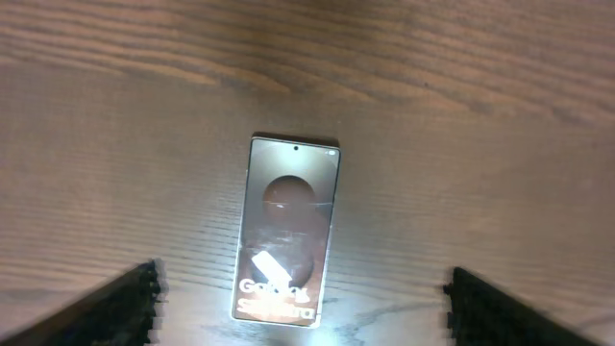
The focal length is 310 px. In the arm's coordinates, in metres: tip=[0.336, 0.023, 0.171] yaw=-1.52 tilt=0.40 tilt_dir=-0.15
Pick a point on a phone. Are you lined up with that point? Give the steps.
Phone: pixel (293, 167)
Going straight down, the gripper lands at: (291, 198)
Error right in the image ≈ 0.001 m
Error up in the image ≈ 0.027 m
Image right, in the arm's axes = (cos(yaw), sin(yaw)) = (cos(-1.52), sin(-1.52)) = (0.051, -0.999)
Image up, in the arm's axes = (-sin(yaw), cos(yaw)) = (0.999, 0.051)
Move = error right × image right + error up × image up = 0.001 × (0.051, -0.999) + 0.027 × (0.999, 0.051) = (0.027, 0.000) m
Goal = tip + move = (0.336, 0.023) + (0.027, 0.000) = (0.363, 0.023) m
Length of the move = √(0.027² + 0.000²) = 0.027 m
Lined up (within 0.02 m)? 0.027 ≥ 0.02, so no
